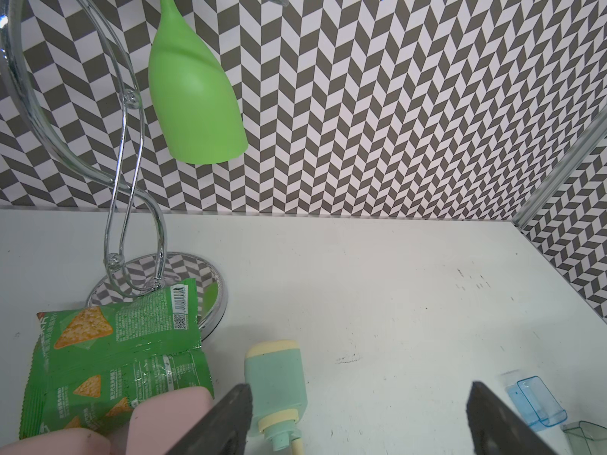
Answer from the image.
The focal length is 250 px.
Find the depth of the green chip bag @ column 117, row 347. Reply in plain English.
The green chip bag @ column 117, row 347 appears at a camera distance of 27 centimetres.
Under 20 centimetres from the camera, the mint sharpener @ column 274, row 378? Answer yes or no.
no
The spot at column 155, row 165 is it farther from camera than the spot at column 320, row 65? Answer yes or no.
yes
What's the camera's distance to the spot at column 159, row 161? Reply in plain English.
The distance between the lens and the spot at column 159, row 161 is 45 centimetres.
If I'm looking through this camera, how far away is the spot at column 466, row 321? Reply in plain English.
The distance from the camera to the spot at column 466, row 321 is 41 centimetres.
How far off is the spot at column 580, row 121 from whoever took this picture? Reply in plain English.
The range from the camera to the spot at column 580, row 121 is 48 centimetres.
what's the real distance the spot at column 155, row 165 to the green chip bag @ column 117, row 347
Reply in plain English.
As the crow flies, the spot at column 155, row 165 to the green chip bag @ column 117, row 347 is 27 centimetres.
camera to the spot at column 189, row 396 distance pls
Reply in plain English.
The distance between the lens and the spot at column 189, row 396 is 23 centimetres.
